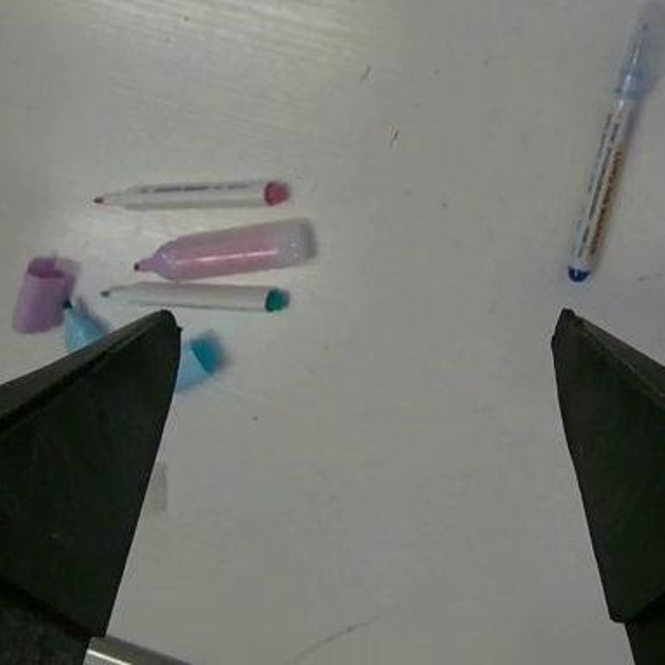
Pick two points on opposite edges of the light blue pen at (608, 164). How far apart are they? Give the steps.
Real span ≈ 13.9 cm
Opposite edges: (573, 278), (660, 1)
Span in the image = √((660 − 573)² + (278 − 1)²) = 290 px
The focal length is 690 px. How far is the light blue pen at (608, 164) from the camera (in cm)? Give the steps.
Distance = focal length × real span ÷ span in the image = 690 × 13.9 ÷ 290 = 33.1 cm
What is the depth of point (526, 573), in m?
0.40
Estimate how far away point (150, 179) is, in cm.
38.8
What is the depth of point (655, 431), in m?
0.09
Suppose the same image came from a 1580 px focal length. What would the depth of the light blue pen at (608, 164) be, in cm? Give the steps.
Distance = focal length × real span ÷ span in the image = 1580 × 13.9 ÷ 290 = 75.7 cm
